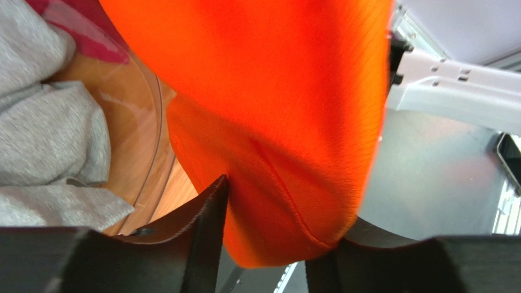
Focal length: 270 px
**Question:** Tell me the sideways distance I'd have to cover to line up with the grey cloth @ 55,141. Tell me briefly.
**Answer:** Maybe 190 mm to the left.

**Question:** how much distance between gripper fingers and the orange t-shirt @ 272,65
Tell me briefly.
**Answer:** Estimated at 74 mm.

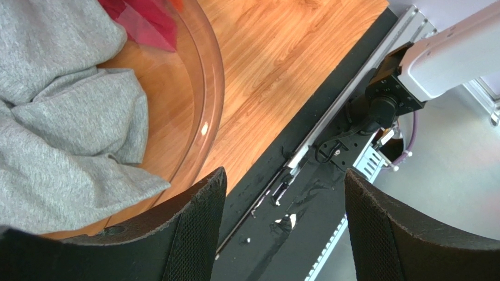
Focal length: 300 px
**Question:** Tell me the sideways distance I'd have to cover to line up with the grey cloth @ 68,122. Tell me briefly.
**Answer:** Maybe 194 mm to the left.

